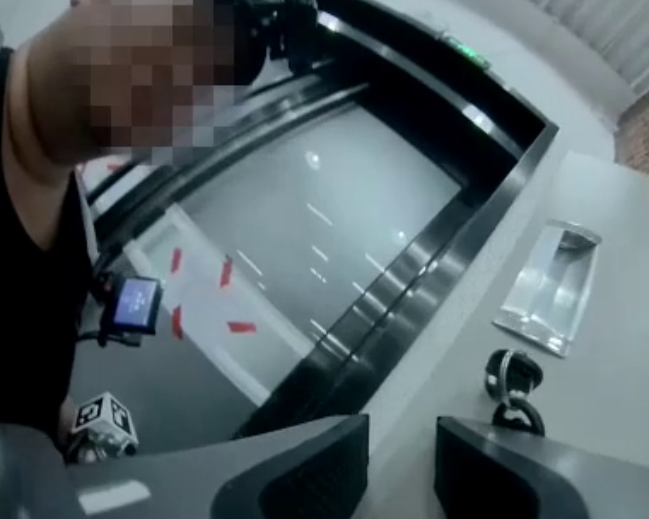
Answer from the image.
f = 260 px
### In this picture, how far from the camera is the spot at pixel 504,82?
roughly 108.3 cm

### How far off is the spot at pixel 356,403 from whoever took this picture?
roughly 46.8 cm

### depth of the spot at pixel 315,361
roughly 70.5 cm

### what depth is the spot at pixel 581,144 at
roughly 109.2 cm

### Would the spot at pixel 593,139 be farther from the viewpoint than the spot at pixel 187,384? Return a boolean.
true

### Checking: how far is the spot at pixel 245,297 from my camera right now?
roughly 77.6 cm

